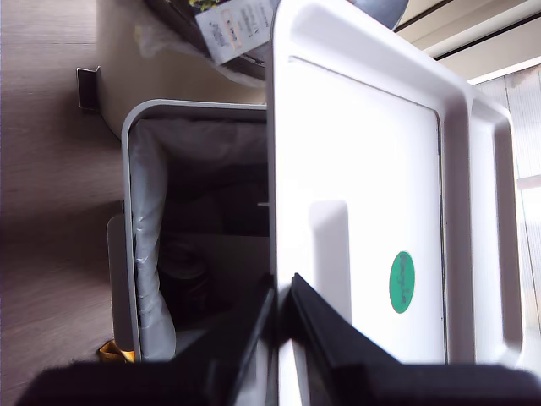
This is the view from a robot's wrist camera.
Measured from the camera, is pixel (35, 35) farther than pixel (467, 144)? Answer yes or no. Yes.
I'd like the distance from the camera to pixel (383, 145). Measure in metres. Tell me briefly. The distance from the camera to pixel (383, 145) is 0.217 m.
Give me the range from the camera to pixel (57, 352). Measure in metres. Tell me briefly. The estimated depth of pixel (57, 352) from the camera is 0.828 m.
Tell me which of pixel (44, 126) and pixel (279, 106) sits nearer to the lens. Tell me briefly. Measured from the camera, the closer of pixel (44, 126) and pixel (279, 106) is pixel (279, 106).
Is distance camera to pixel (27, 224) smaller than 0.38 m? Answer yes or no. No.
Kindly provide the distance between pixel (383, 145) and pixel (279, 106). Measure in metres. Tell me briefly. Pixel (279, 106) lies at a distance from pixel (383, 145) of about 0.112 m.
